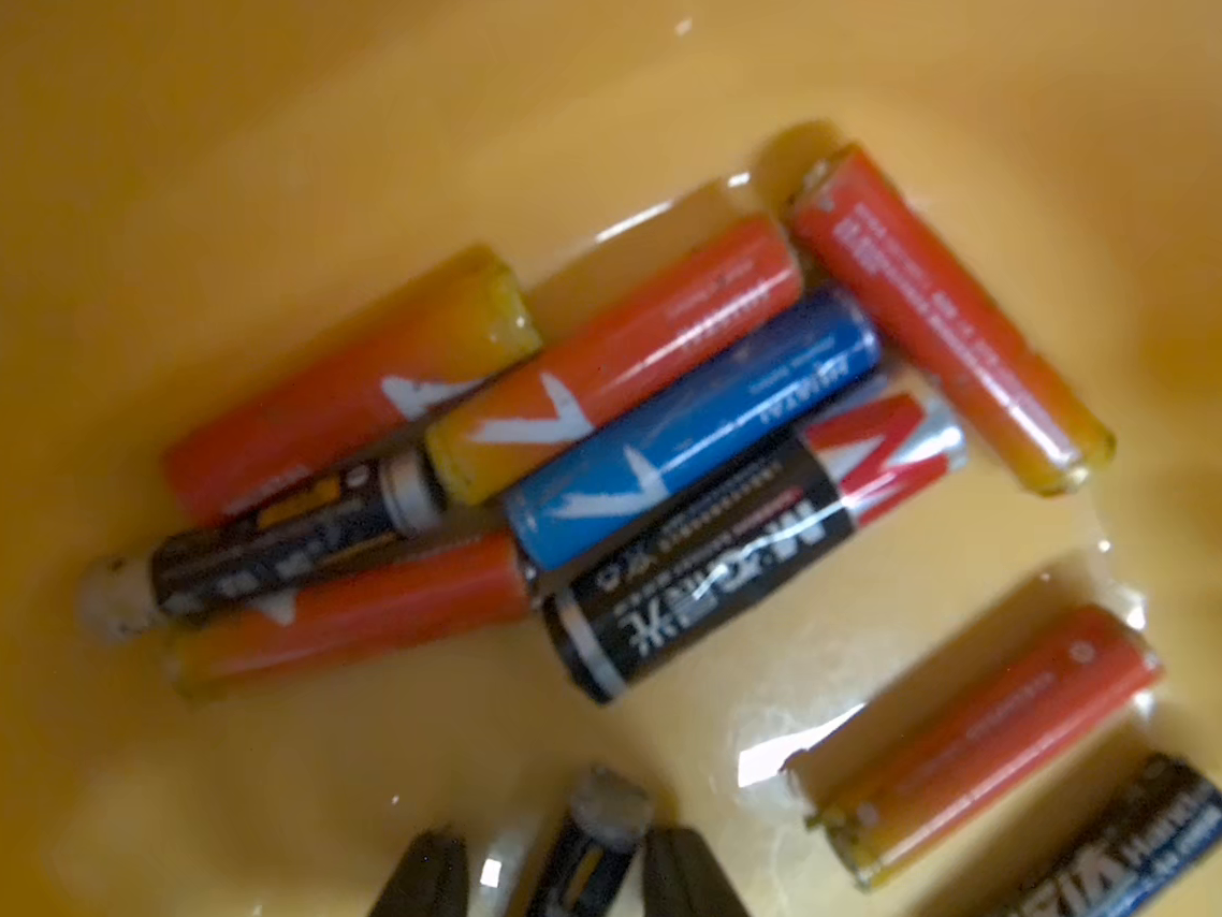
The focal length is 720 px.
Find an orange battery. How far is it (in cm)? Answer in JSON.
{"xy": [733, 286], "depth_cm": 7.4}
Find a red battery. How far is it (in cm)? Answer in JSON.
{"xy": [454, 590], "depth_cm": 8.0}
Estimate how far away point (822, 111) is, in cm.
7.2
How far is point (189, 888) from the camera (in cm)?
9.3
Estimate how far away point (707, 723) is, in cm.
8.8
